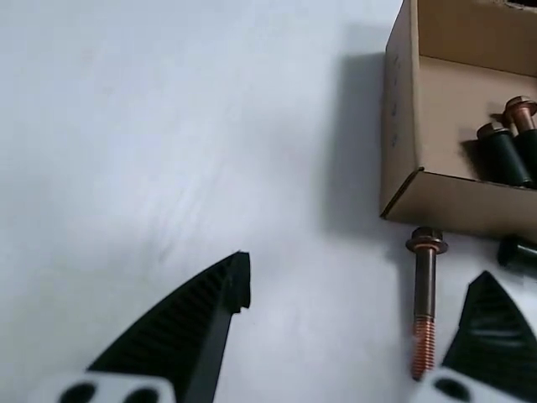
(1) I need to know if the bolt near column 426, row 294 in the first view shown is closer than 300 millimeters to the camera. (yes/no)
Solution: Yes
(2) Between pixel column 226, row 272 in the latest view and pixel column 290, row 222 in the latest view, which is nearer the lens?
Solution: pixel column 226, row 272 in the latest view
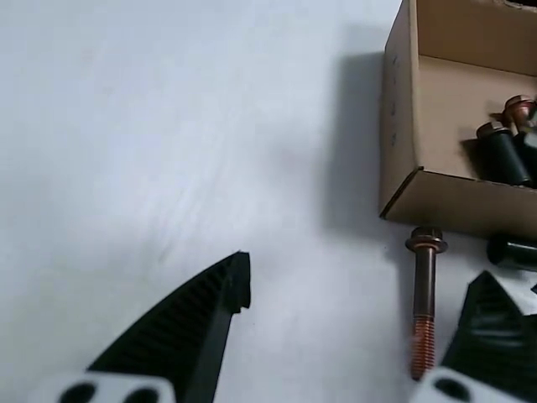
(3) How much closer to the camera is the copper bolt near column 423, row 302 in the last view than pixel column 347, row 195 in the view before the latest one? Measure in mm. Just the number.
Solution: 39
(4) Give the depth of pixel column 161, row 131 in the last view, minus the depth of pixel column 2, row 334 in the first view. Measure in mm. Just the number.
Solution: 66
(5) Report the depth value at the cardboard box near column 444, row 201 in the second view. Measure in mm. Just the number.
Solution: 193
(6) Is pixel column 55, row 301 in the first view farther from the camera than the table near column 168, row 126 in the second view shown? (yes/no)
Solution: No
